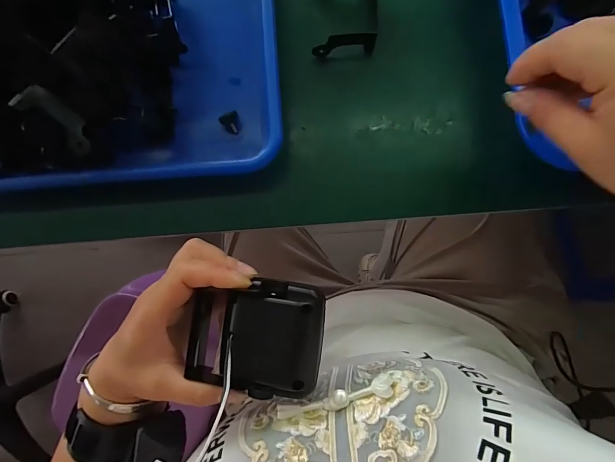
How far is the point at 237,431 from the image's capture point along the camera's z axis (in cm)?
23.2

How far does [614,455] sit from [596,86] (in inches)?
6.84

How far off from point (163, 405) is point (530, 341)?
401mm

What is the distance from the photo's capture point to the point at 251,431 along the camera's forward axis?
0.748ft

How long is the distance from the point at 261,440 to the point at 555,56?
26.8 cm

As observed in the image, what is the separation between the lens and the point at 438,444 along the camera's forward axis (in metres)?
0.183

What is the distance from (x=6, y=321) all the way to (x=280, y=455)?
1.271m

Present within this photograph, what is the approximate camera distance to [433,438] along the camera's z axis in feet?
0.611

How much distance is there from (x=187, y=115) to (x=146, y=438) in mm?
255

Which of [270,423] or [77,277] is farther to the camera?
[77,277]

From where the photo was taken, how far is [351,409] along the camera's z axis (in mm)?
222

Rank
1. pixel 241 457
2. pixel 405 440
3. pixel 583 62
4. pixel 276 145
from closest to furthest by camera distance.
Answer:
pixel 583 62 < pixel 405 440 < pixel 241 457 < pixel 276 145

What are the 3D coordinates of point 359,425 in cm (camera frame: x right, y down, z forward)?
(3.1, 11.5, 21.0)

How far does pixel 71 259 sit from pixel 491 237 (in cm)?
121.1

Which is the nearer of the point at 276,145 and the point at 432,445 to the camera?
the point at 432,445

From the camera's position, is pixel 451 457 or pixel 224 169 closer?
pixel 451 457

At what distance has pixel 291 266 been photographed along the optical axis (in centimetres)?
52.1

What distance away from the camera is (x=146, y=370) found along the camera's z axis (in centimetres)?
21.9

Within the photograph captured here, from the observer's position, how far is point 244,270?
23.2 centimetres

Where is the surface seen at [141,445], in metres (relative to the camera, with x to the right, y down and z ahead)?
(-0.117, 0.151, 0.249)

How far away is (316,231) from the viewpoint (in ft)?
2.968

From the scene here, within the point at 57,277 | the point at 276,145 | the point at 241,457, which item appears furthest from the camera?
the point at 57,277

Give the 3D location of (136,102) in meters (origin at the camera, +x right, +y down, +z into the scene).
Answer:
(-0.138, -0.103, 0.284)
